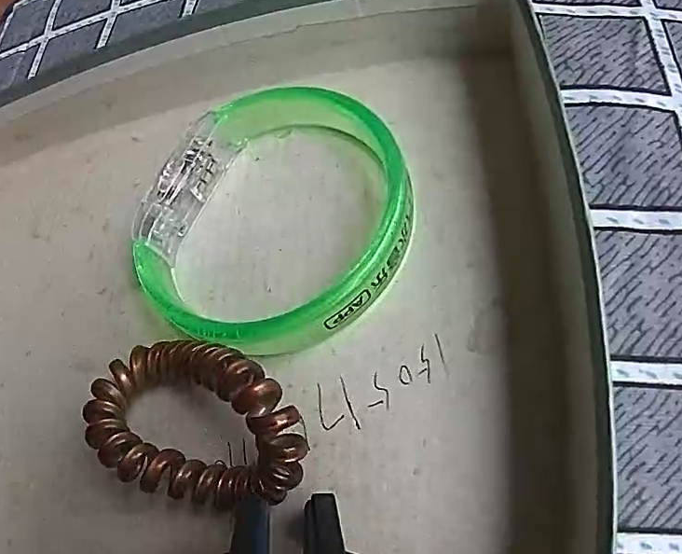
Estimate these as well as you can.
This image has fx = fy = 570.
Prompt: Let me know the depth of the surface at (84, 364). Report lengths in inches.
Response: 6.2 in

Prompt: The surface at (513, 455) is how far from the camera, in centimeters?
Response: 11.8 cm

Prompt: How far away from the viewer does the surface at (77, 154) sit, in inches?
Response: 7.7 in

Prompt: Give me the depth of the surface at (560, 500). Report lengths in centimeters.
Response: 10.9 cm

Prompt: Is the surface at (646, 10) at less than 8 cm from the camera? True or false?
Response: False

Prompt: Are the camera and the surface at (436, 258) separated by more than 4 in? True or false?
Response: True

